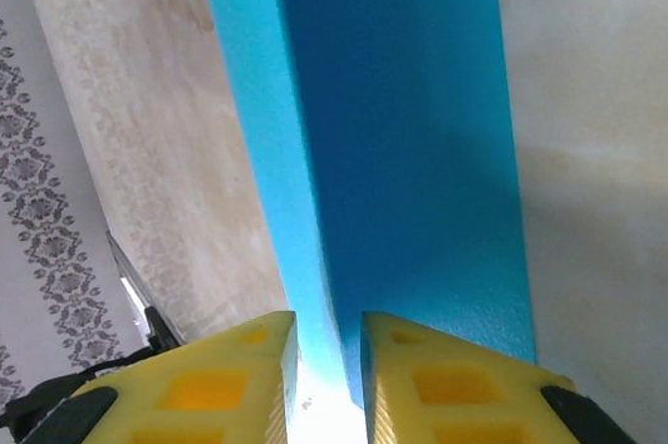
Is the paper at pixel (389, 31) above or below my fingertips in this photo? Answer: above
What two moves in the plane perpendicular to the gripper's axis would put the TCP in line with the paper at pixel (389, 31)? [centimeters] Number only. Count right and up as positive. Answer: 0.9, 5.5
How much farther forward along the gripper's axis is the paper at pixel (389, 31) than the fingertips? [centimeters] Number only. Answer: 0.9
